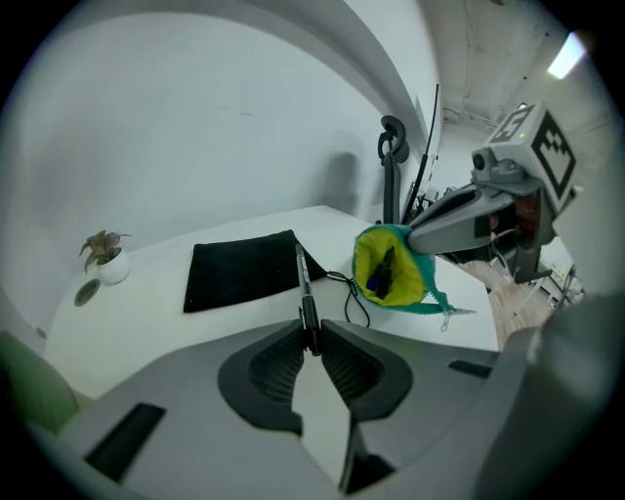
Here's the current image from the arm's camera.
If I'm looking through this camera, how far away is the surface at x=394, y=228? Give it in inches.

around 5.3 in

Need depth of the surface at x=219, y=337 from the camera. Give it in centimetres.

around 12.7 cm

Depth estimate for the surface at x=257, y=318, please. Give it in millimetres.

around 155 mm

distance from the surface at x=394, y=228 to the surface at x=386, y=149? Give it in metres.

around 0.766 m

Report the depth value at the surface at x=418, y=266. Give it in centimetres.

around 12.5 cm

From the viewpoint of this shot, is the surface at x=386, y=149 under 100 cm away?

yes

